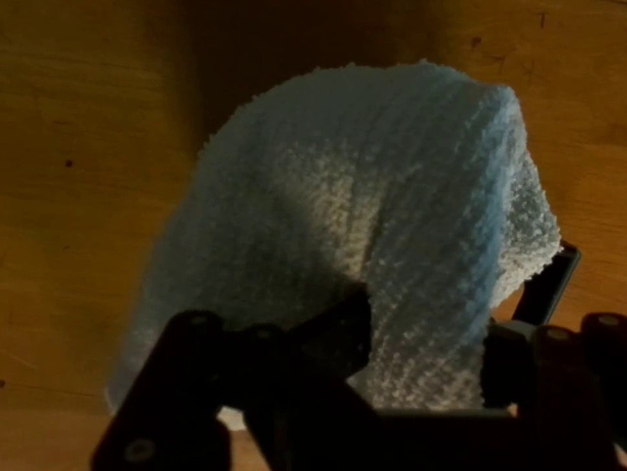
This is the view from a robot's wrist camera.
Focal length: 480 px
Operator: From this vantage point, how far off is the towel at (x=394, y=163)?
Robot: 12.9cm
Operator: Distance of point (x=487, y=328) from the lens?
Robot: 14.2cm
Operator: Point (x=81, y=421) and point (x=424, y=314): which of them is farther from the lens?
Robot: point (x=81, y=421)
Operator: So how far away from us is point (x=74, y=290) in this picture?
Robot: 31.3cm
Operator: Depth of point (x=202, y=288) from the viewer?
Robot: 14.5cm
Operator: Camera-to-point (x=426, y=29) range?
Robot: 27.4cm
